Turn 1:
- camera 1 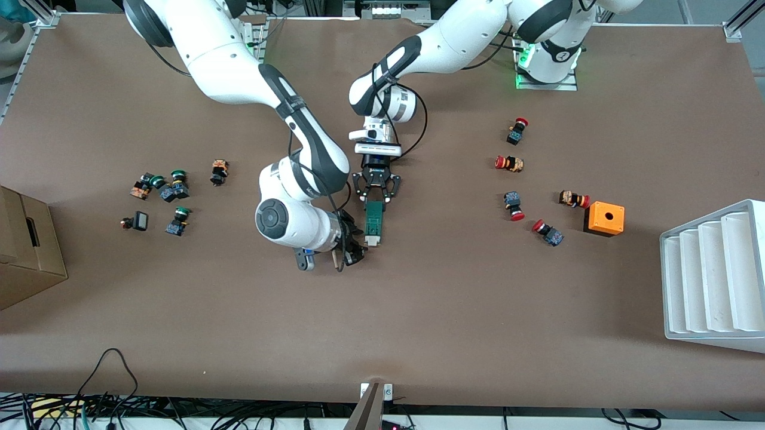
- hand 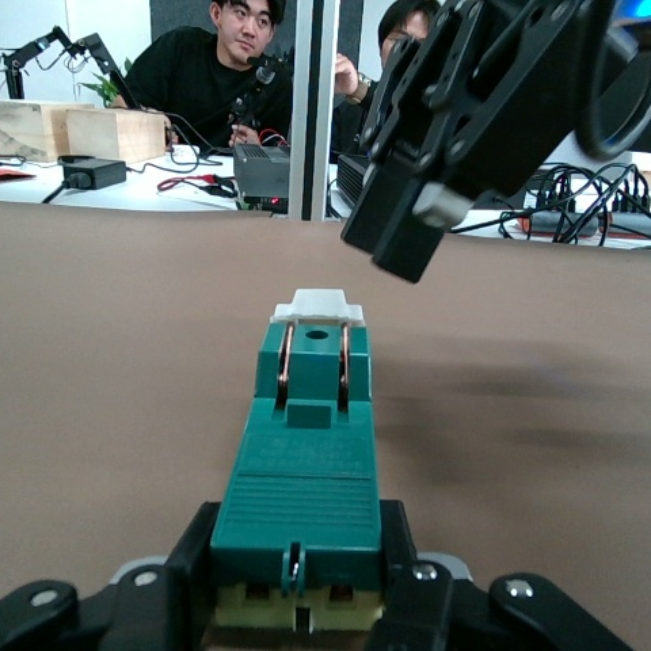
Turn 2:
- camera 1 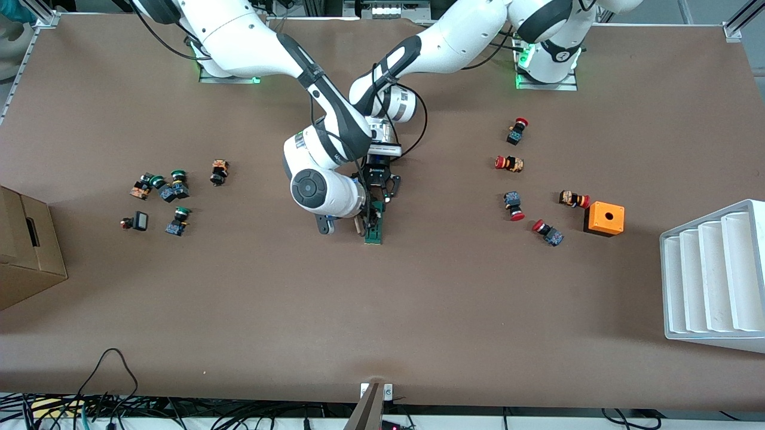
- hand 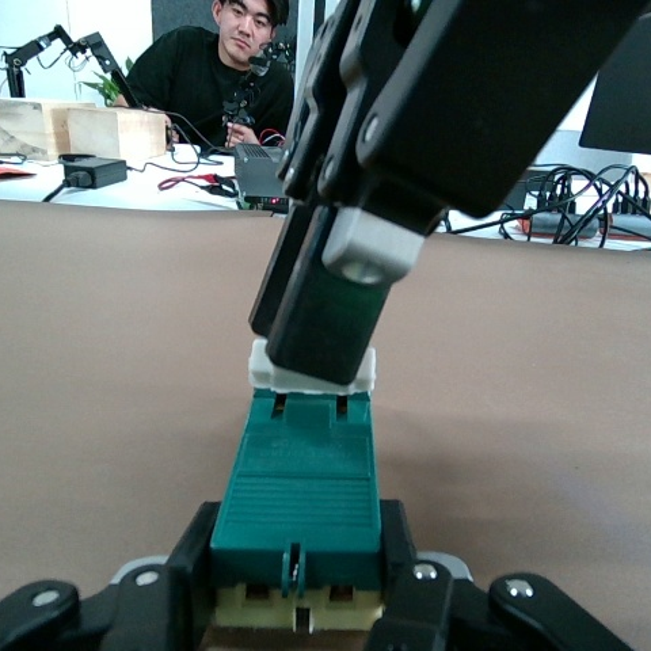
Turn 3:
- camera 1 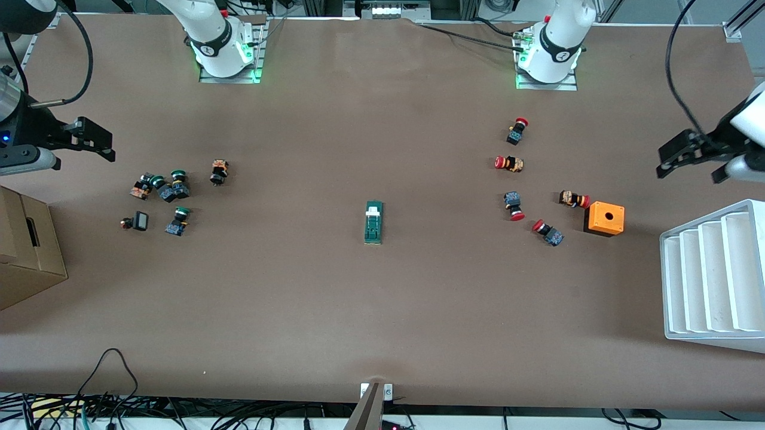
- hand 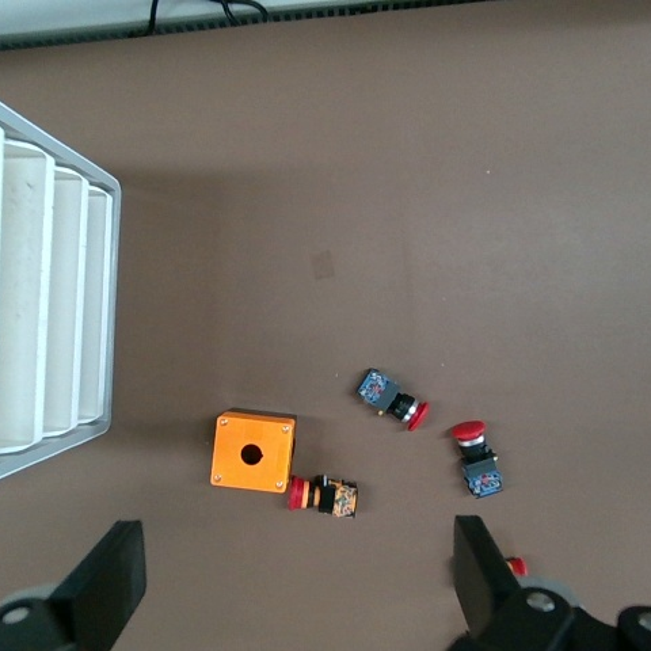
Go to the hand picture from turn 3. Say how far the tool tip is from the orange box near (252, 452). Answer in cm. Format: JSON {"result_cm": 39.4}
